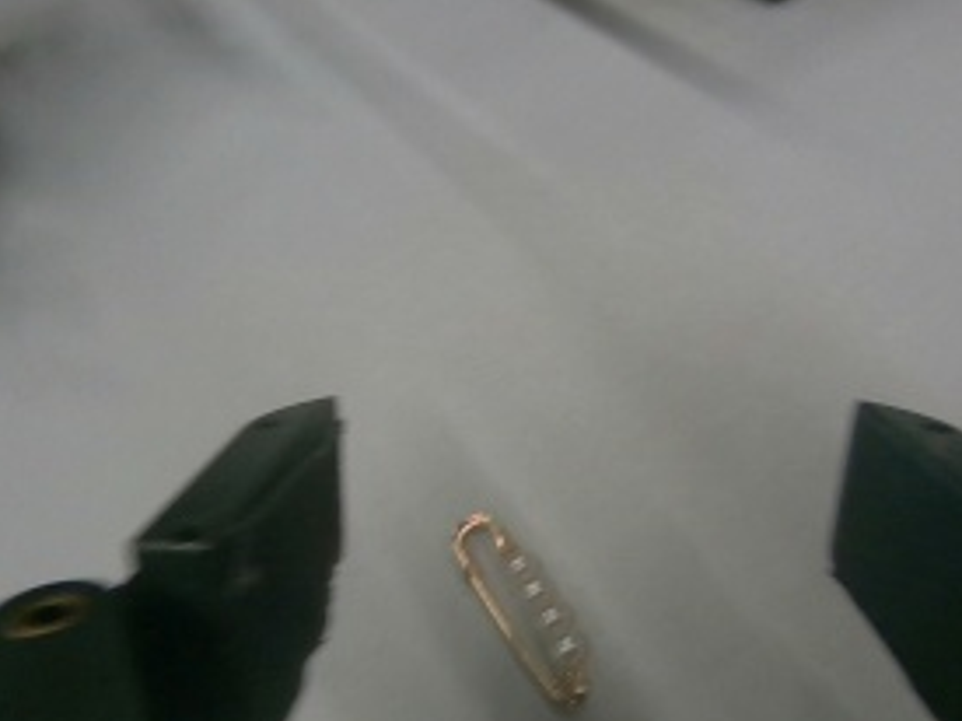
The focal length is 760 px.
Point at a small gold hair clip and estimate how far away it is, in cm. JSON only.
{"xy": [533, 617], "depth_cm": 13.3}
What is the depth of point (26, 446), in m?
0.174
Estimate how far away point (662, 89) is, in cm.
20.8
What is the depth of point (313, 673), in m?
0.134
